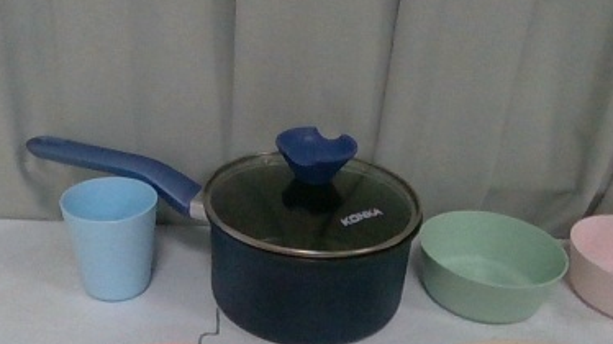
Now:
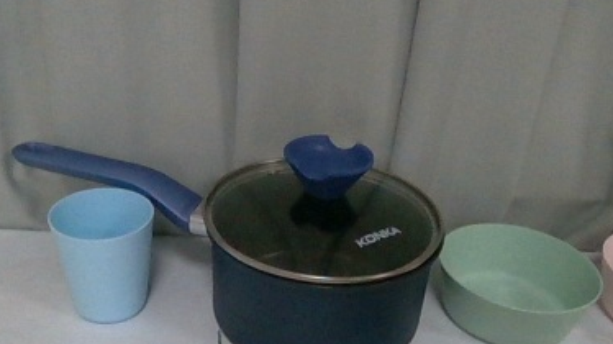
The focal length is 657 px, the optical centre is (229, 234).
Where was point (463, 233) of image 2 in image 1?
[443, 219]
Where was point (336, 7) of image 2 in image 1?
[323, 10]
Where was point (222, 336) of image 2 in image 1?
[219, 312]
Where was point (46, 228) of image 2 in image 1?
[57, 216]
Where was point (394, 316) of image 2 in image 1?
[376, 290]
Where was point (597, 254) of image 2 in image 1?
[567, 240]
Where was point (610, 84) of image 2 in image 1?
[575, 81]
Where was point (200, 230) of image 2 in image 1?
[200, 214]
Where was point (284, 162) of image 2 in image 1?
[277, 154]
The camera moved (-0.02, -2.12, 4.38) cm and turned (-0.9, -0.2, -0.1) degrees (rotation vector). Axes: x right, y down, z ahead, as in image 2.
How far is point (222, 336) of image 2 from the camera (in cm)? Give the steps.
In image 1: (219, 312)
Lens distortion: small
Without the rotation = (219, 312) rotated by (0.9, 0.2, 0.1) degrees = (221, 302)
Disparity in y = 302 − 336 = -34 px
Pixels from centre = 302 − 234 = 68 px
Depth = (focal length × move down − pixels from centre × move ahead) ÷ disparity = (657 × (-2.12) − 68 × 4.38) ÷ (-34) = (-1392.84 − 297.84) ÷ (-34) = -1690.68 ÷ (-34) = 49.7 cm
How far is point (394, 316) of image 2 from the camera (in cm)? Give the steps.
In image 1: (376, 290)
Lens distortion: small
Without the rotation = (376, 290) rotated by (0.9, 0.2, 0.1) degrees = (378, 280)
Disparity in y = 280 − 316 = -36 px
Pixels from centre = 280 − 234 = 46 px
Depth = (focal length × move down − pixels from centre × move ahead) ÷ disparity = (657 × (-2.12) − 46 × 4.38) ÷ (-36) = (-1392.84 − 201.48) ÷ (-36) = -1594.32 ÷ (-36) = 44.3 cm
